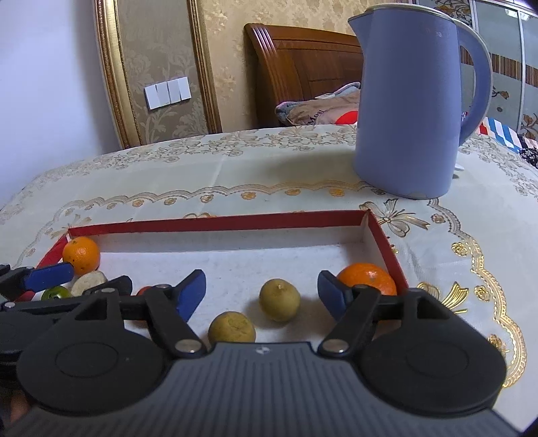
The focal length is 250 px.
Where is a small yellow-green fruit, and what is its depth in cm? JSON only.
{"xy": [280, 299], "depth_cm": 15.1}
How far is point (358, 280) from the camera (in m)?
0.142
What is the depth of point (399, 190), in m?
0.272
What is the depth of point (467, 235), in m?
0.198
